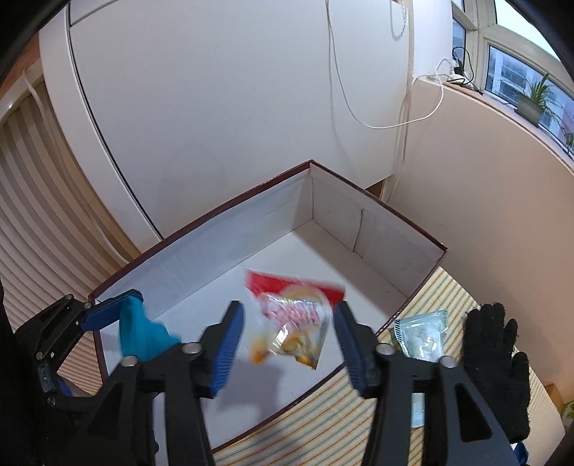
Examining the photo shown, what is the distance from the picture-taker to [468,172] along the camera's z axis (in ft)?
1.19

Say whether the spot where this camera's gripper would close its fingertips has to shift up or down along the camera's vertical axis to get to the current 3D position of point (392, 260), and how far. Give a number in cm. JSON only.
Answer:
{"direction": "up", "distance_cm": 2.5}

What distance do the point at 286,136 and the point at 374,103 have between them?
224 millimetres

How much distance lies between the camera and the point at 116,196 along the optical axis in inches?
8.50

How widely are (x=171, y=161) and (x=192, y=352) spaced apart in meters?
0.26

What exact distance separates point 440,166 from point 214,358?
0.59 m

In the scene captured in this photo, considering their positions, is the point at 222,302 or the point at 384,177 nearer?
the point at 222,302

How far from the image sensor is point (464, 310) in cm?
21.1

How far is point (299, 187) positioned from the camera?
0.26 metres

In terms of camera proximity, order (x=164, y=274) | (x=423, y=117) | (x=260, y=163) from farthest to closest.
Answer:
(x=423, y=117), (x=260, y=163), (x=164, y=274)

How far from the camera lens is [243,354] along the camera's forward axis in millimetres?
212

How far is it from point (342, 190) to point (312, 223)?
0.306 ft

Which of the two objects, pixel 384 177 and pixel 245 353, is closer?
pixel 245 353

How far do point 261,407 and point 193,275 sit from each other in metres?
0.17

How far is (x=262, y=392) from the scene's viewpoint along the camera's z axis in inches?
7.37

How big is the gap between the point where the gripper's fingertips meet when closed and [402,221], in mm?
132

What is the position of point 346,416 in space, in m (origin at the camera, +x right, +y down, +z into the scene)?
(0.056, 0.161, 0.166)

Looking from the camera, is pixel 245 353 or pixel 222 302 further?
pixel 222 302

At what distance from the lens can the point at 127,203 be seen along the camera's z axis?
0.764 feet

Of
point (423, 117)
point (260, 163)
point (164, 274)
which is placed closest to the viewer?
point (164, 274)

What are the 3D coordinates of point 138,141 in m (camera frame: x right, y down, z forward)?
(-0.180, -0.131, 0.197)

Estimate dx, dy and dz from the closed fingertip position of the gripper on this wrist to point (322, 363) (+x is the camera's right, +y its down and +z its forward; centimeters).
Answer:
(3.2, 7.8, 7.2)

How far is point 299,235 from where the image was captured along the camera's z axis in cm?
30.6

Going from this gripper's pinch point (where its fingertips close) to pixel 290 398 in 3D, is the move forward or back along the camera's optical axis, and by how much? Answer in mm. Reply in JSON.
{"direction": "forward", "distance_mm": 52}

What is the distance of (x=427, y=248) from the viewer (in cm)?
17.2

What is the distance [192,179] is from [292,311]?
0.825ft

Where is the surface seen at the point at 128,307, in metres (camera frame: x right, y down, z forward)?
(-0.099, 0.035, 0.107)
